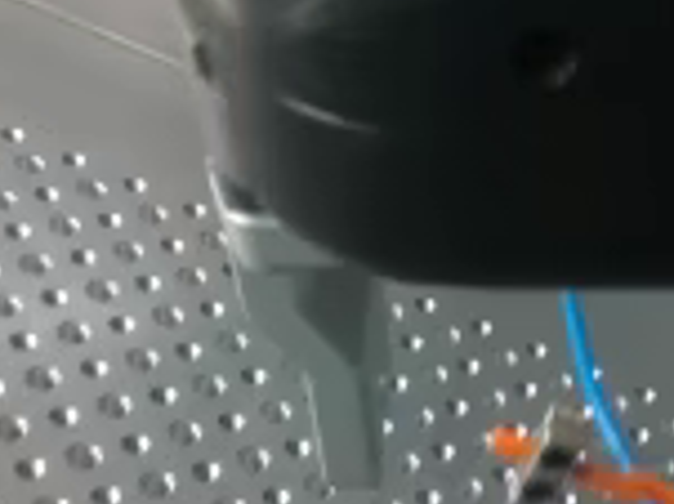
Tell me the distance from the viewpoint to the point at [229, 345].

41.2 cm

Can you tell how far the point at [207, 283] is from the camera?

42.6 cm

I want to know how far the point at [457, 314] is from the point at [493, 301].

1.7 cm

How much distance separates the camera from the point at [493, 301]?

45.6 cm

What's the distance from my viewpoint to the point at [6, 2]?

50.4 cm

